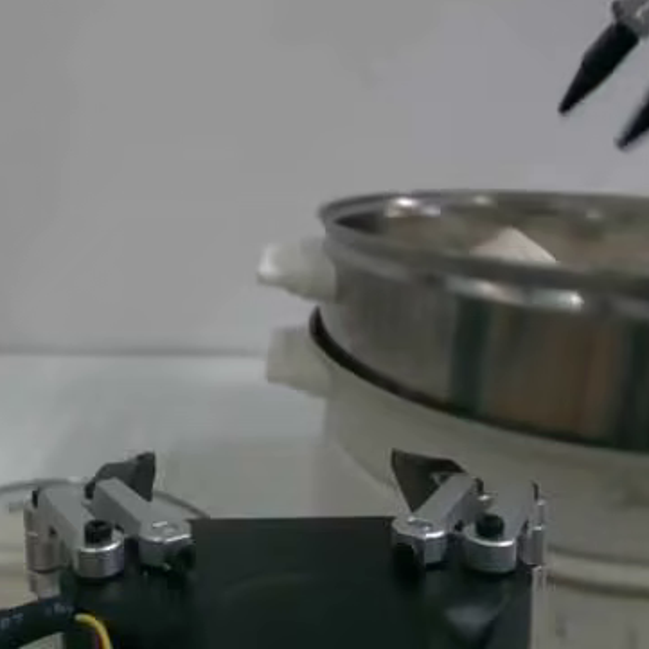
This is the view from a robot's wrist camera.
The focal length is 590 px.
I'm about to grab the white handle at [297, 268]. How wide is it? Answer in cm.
4.4 cm
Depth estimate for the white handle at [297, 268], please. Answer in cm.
33.8 cm
